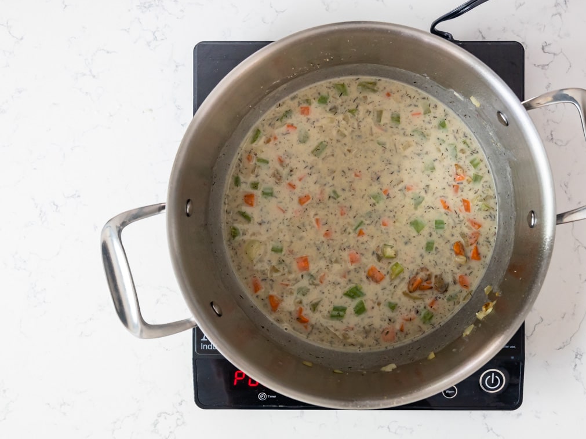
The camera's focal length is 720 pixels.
Less than 100 centimetres from the camera: is that where the black cooktop surface located at (x=250, y=392) is?
=> yep
what is distance of the stainless steel pot located at (x=501, y=272) to the camera
A rough figure will do.
=> 61 centimetres
need distance point (x=571, y=325) to the stainless steel pot located at (x=501, y=272)
A rough figure will do.
=> 8 centimetres
Straight-line distance, the creamy soup located at (x=360, y=213) to the black cooktop surface located at (x=250, y=392)? A rough figure will do.
=> 17 centimetres
Find the distance between the creamy soup located at (x=360, y=213) and the camera. A rough figure will do.
=> 62 centimetres
Check whether the distance from the camera to point (x=477, y=128) is below 130 centimetres.
=> yep
